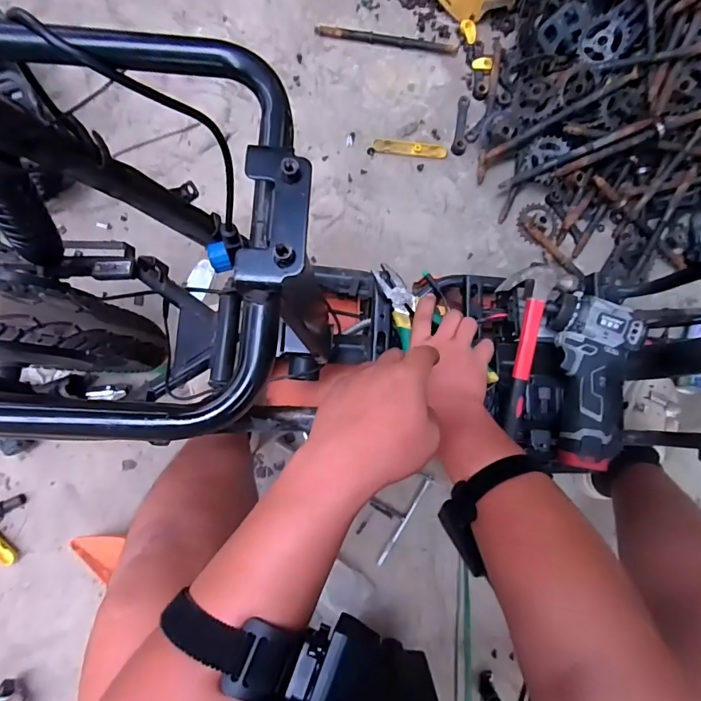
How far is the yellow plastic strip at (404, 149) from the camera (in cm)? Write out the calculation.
Edge pixels: (371, 144), (447, 153)
True size: about 15.6 cm
Size in the image = sqrt((447 - 371)^2 + (153 - 144)^2) = 77 px
Focal length: about 450 px
Distance from the camera = focal length * true size / size in the image = 450 * 15.6 / 77 = 91.2 cm
